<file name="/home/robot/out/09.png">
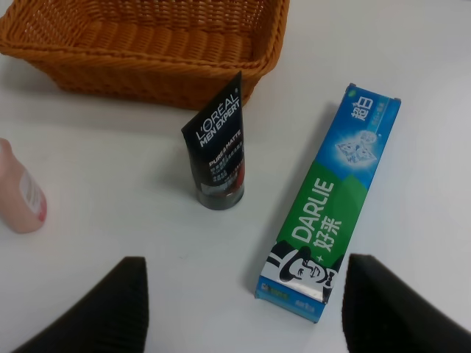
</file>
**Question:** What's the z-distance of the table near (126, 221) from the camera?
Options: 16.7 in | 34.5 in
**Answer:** 16.7 in

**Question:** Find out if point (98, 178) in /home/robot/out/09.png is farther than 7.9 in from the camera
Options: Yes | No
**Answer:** Yes

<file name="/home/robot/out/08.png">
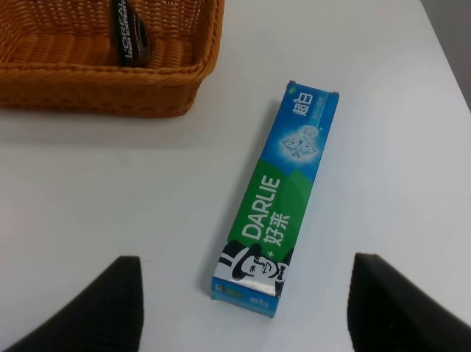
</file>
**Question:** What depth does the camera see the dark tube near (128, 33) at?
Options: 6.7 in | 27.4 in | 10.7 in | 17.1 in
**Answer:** 17.1 in

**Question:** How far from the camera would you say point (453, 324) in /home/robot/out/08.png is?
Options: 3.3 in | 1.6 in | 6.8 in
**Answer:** 3.3 in

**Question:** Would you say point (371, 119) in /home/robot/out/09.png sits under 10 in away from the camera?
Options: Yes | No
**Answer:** No

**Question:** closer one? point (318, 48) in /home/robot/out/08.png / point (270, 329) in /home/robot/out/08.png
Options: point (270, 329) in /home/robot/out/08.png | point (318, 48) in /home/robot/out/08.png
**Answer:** point (270, 329) in /home/robot/out/08.png

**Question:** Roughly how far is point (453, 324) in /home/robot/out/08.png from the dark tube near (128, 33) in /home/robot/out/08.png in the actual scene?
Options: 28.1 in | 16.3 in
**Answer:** 16.3 in

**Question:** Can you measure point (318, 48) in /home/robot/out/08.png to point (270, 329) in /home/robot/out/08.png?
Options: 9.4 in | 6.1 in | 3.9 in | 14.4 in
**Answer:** 14.4 in

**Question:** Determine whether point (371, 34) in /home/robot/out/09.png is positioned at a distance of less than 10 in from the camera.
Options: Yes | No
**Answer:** No

